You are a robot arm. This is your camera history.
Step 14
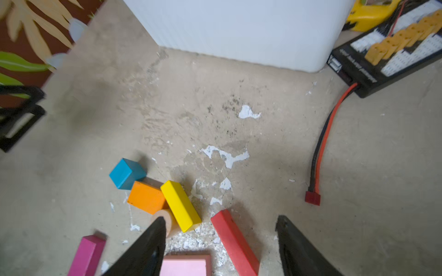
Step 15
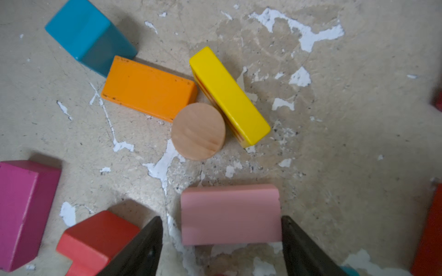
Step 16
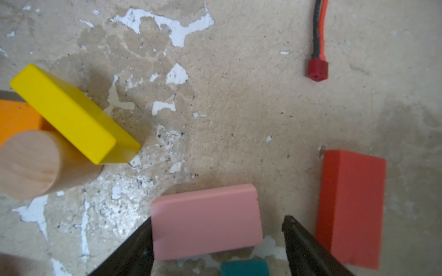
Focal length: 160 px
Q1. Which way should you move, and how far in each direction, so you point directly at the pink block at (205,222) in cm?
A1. left: 0.7 cm, up: 1.1 cm

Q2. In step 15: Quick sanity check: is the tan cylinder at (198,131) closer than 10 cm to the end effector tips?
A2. yes

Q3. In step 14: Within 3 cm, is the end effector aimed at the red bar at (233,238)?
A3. no

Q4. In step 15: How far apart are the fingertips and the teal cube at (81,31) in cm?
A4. 13.5 cm

